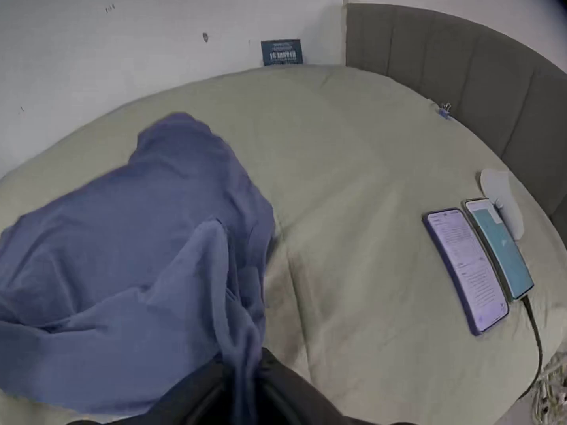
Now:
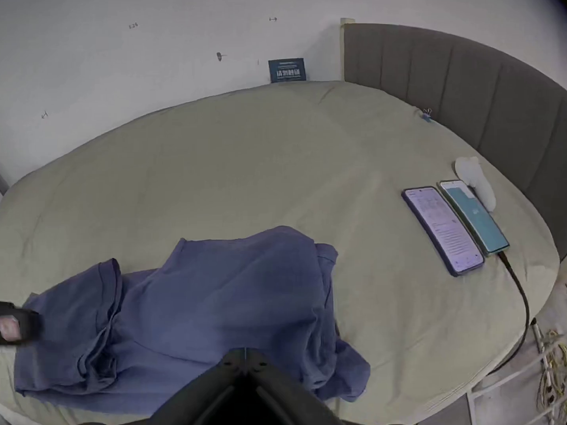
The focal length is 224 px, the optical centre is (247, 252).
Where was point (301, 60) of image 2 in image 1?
[297, 41]
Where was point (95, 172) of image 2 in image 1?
[64, 176]
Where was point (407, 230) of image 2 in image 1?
[429, 273]
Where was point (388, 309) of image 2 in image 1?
[395, 390]
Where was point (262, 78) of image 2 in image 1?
[253, 61]
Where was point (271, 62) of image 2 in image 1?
[264, 43]
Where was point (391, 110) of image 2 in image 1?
[403, 102]
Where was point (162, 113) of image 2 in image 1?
[142, 102]
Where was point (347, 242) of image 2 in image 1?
[354, 296]
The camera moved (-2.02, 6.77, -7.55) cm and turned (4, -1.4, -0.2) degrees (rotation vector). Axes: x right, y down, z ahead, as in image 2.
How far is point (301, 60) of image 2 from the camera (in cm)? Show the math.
Match in image 1: (297, 41)
Lens distortion: too large to triangulate
Depth by eye ≈ 79.9 cm
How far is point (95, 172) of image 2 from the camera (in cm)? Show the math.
Match in image 1: (64, 176)
Lens distortion: too large to triangulate
Depth by eye ≈ 53.1 cm
